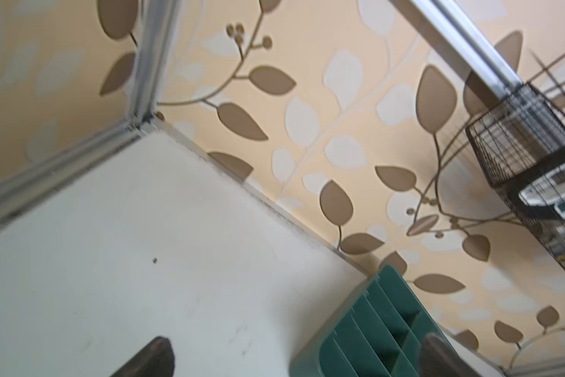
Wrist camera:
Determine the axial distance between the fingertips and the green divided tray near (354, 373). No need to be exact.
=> The forward offset of the green divided tray near (354, 373) from the gripper's fingertips along the gripper's axis is 0.17 metres.
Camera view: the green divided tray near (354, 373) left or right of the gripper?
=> To reach the green divided tray near (354, 373), the hand has to go right.
